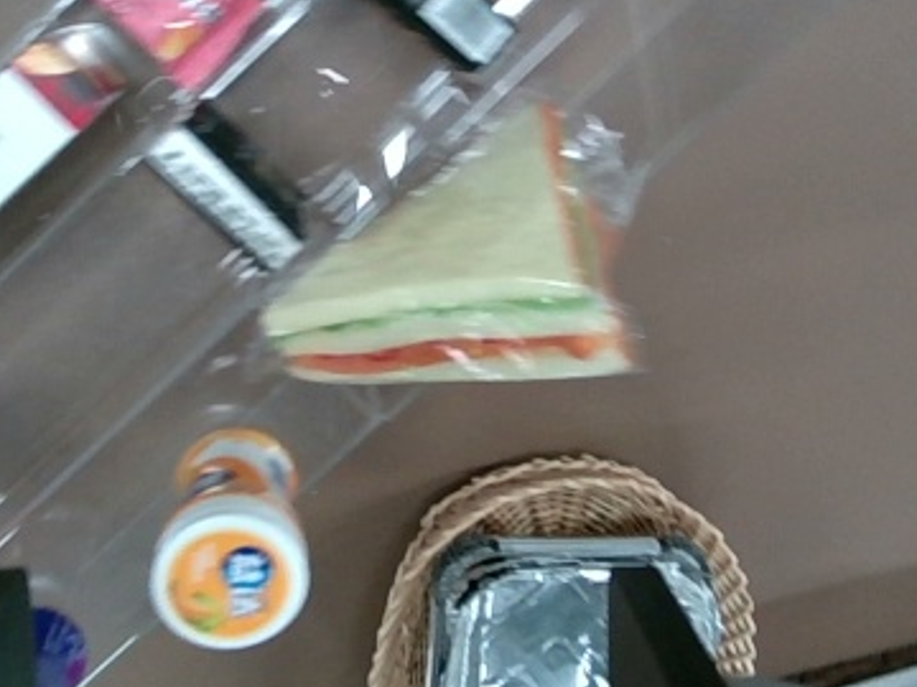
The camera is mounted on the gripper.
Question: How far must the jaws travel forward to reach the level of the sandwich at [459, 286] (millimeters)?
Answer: 188

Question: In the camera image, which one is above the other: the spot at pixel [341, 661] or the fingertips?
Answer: the fingertips

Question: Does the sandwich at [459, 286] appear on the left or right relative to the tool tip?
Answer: right

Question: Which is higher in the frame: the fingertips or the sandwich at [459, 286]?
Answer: the sandwich at [459, 286]

